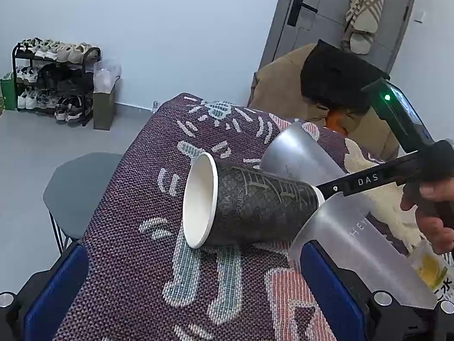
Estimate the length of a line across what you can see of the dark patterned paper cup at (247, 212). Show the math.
True span ≈ 6.8 cm
Edges: (238, 244), (260, 171)
Span in the image = sqrt((260 - 238)^2 + (244 - 171)^2) = 76 px
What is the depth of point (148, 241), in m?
0.236
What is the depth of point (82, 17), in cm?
145.0
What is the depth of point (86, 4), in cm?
139.7
